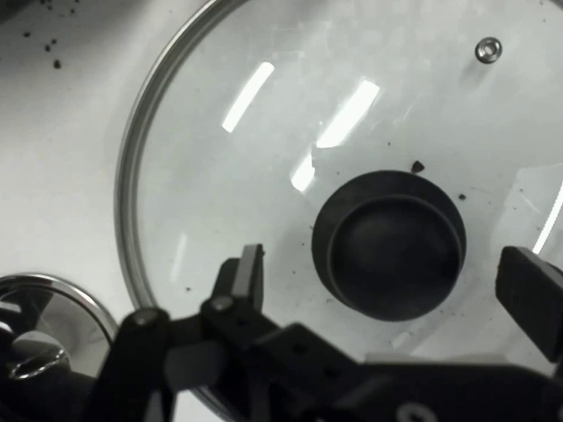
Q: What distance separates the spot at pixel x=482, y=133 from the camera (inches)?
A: 7.6 in.
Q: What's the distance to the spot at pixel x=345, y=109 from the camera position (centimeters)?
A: 20.0 cm.
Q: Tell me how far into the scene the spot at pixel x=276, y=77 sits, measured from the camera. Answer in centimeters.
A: 20.1 cm.
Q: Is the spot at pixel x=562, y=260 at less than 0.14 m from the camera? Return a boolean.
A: False
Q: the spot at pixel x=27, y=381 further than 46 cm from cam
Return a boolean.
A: False
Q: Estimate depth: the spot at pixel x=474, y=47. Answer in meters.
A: 0.187 m.
